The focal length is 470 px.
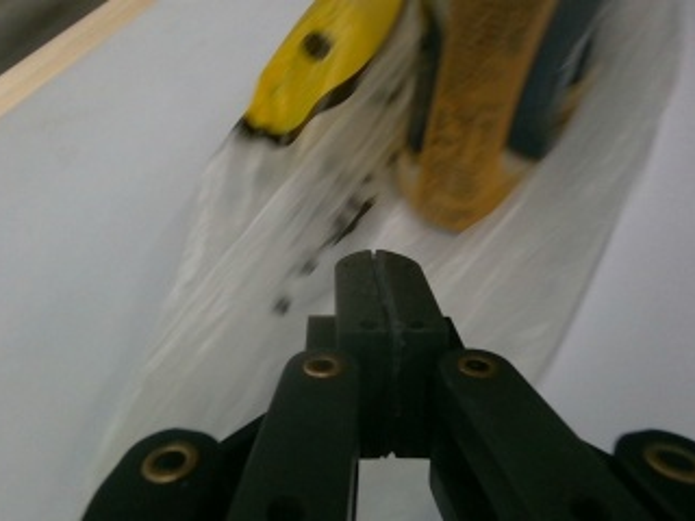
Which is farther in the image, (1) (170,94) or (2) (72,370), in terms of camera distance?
(1) (170,94)

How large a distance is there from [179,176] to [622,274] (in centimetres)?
19.9

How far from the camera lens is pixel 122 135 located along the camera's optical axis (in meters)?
0.245

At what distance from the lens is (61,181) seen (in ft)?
0.757

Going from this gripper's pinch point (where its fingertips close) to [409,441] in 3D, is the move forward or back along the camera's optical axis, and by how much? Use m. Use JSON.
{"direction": "back", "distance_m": 0.032}

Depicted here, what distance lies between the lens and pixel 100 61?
11.07 inches

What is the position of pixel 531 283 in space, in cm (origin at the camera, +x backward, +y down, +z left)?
(-18.9, 0.9, -7.2)

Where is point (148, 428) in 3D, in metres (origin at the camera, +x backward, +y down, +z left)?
(-0.167, 0.061, 0.072)

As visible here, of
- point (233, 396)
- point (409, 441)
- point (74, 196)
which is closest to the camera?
point (409, 441)

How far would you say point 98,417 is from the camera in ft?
0.556

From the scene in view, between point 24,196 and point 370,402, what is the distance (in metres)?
0.227

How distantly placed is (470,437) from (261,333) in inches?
5.09

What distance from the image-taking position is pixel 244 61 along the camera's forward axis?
0.271 m

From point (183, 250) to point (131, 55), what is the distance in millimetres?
156

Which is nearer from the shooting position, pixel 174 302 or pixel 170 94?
pixel 174 302

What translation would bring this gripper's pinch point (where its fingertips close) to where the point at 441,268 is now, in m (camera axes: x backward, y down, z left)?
(-0.079, -0.004, -0.033)

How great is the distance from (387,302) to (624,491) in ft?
0.162

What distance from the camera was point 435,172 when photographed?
6.90 inches

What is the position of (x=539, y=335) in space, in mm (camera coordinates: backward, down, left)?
(-177, 28, -71)

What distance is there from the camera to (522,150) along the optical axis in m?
0.162

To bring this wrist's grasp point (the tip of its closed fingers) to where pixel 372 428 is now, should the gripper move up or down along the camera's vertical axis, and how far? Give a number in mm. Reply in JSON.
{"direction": "down", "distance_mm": 21}

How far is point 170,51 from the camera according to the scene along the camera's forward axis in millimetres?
282

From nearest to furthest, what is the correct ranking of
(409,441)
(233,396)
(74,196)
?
1. (409,441)
2. (233,396)
3. (74,196)

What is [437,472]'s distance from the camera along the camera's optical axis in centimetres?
7.6

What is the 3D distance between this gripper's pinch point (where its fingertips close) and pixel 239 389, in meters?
0.085

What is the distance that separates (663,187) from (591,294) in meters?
0.066
